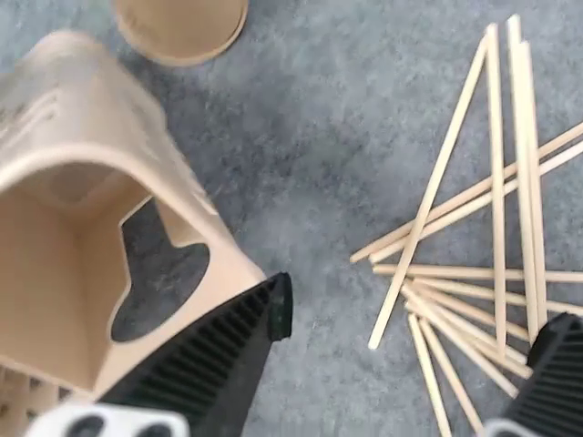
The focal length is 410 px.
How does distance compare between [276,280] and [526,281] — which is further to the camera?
[526,281]

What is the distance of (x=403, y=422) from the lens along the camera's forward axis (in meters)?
0.249

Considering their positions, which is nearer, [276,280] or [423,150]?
[276,280]

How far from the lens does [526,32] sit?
24.5 centimetres

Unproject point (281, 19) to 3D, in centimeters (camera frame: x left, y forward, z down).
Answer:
(0.4, 24.5, -11.5)

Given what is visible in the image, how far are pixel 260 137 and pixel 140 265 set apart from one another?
4.15 inches

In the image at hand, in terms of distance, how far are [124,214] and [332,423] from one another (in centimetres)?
17.4

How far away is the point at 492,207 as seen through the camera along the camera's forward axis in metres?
0.244

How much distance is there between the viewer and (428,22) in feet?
0.804

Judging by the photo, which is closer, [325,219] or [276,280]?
[276,280]

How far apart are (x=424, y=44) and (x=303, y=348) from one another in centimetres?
19.4

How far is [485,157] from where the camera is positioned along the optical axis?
0.245 m

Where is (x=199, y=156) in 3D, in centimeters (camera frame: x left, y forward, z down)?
(5.2, 24.7, -3.5)

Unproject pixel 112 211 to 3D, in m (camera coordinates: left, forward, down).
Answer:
(0.101, 0.240, -0.002)

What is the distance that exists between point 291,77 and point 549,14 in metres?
0.158

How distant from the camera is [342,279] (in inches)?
9.73

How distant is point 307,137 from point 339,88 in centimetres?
3.4

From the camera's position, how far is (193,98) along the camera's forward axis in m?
0.246

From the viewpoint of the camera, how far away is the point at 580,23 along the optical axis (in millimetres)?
245

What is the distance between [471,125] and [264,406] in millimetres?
208

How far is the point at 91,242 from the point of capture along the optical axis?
0.236 meters
